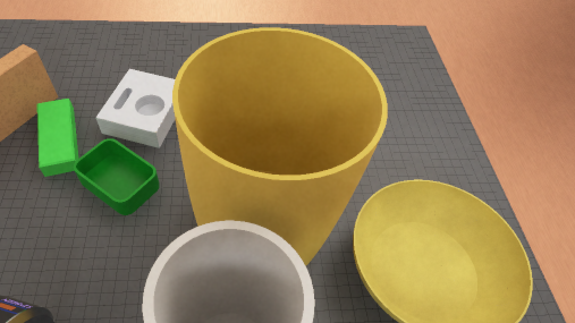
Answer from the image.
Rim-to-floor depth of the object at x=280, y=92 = 147 mm
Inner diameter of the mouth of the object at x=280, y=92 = 117 mm
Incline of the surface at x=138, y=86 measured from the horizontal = 1°
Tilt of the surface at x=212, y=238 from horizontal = 90°
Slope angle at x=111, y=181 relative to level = 0°
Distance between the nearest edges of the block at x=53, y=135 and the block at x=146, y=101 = 24 mm
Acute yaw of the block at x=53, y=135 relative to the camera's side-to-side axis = 70°
